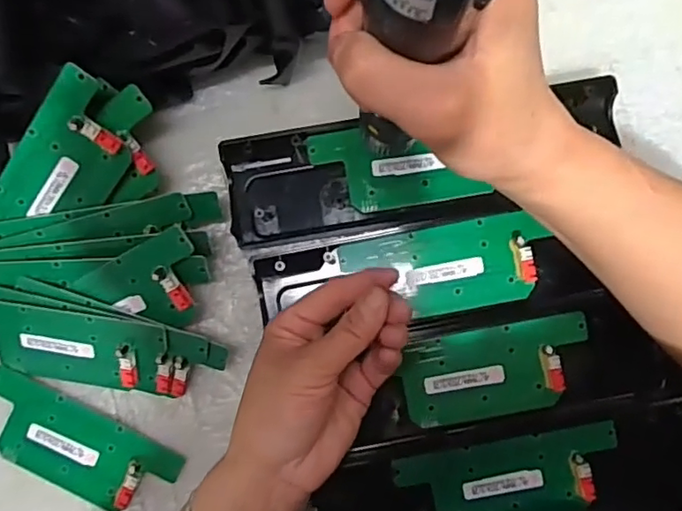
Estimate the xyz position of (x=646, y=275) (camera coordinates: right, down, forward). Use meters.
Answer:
(0.133, 0.009, 0.253)

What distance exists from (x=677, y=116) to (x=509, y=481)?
0.842 feet

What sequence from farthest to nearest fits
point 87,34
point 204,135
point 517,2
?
point 204,135, point 87,34, point 517,2

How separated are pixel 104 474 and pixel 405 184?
27.0cm

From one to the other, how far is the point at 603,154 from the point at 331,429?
0.601ft

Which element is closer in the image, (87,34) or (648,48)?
(87,34)

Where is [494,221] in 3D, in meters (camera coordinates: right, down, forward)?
(0.097, -0.021, 0.370)

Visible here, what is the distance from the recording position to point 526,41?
0.208m

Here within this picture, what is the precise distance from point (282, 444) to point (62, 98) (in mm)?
220

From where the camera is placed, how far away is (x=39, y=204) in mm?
354

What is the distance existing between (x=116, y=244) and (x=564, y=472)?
0.308m

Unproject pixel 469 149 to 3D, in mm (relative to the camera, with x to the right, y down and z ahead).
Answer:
(45, -37, 205)

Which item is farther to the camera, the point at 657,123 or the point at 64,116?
the point at 657,123

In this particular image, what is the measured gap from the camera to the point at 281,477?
0.287 metres

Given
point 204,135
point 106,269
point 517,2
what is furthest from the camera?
point 204,135

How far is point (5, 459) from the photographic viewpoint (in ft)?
1.251

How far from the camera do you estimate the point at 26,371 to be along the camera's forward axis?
1.251 ft

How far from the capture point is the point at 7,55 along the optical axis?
0.297 meters

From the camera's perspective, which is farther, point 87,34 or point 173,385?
point 173,385

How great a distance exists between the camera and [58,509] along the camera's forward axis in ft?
1.232

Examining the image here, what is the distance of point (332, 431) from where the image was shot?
30.2cm

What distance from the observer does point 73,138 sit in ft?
1.103

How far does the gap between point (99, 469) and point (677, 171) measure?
1.375ft
